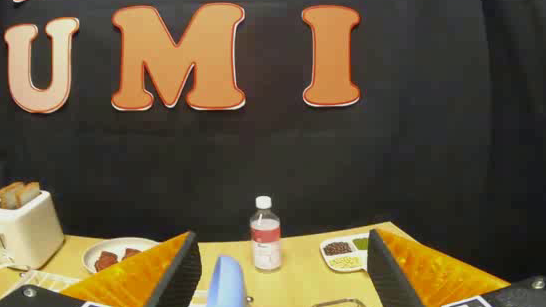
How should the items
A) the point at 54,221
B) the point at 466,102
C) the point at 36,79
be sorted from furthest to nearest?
the point at 466,102 → the point at 36,79 → the point at 54,221

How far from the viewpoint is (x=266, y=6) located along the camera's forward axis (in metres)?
0.738

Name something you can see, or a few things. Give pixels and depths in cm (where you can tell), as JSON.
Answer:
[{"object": "clear bottle", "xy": [266, 234]}, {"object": "divided snack tray", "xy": [343, 251], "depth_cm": 67.3}, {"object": "white toaster", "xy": [20, 225], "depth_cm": 49.1}]

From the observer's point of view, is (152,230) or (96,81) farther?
(152,230)

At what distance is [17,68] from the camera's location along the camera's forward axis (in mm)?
701

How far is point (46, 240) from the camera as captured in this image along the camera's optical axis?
0.584m

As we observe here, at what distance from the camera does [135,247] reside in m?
0.696

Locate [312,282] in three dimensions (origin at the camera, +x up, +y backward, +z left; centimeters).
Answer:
(-29.0, -58.8, -7.3)

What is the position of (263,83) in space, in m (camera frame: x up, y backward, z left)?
(0.195, -0.781, 0.024)

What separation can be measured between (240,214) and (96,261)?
39.5 cm

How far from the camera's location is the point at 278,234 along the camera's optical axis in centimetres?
61.3

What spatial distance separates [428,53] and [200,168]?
720 mm

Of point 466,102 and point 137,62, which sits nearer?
point 137,62

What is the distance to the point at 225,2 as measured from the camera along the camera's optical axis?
28.58 inches

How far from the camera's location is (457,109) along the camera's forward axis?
846 mm

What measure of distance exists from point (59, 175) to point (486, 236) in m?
1.317

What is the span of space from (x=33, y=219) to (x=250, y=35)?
27.91 inches

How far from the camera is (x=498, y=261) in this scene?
83.2cm
